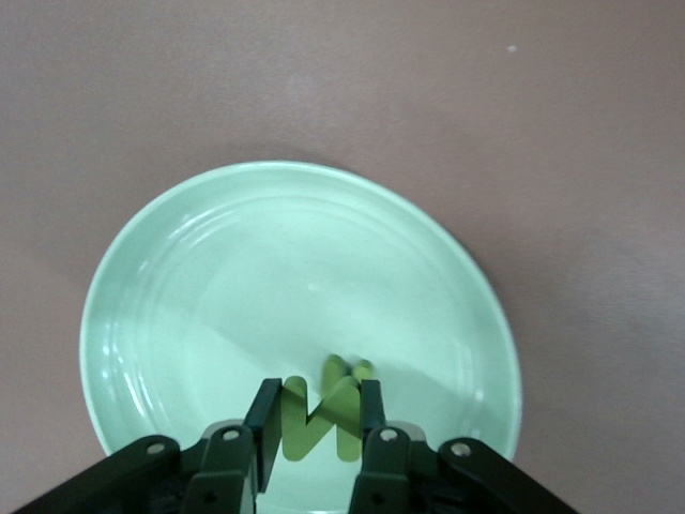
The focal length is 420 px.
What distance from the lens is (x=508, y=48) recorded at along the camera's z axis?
168 millimetres

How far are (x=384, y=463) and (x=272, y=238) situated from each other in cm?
11.8

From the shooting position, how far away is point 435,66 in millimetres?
174

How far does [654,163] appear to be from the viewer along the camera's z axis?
6.58 inches

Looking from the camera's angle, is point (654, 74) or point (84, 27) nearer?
point (654, 74)

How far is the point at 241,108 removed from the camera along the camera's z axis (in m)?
0.19

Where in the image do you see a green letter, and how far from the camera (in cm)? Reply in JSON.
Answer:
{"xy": [318, 410], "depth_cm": 15.4}

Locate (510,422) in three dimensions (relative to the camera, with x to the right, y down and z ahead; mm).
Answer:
(66, 65, 167)

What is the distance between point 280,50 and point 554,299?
0.538 ft

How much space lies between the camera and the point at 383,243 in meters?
0.18

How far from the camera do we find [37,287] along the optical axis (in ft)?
0.74

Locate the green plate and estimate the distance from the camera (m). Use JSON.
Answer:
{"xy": [161, 268], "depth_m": 0.201}

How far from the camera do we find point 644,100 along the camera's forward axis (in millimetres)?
164

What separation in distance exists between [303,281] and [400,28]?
11.8cm

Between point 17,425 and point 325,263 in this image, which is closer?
point 325,263

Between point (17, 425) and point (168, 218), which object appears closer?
point (168, 218)

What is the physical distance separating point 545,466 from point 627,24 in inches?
7.65

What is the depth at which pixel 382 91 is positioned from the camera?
0.588ft

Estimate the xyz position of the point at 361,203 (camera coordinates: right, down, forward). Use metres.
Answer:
(0.006, -0.024, 0.175)
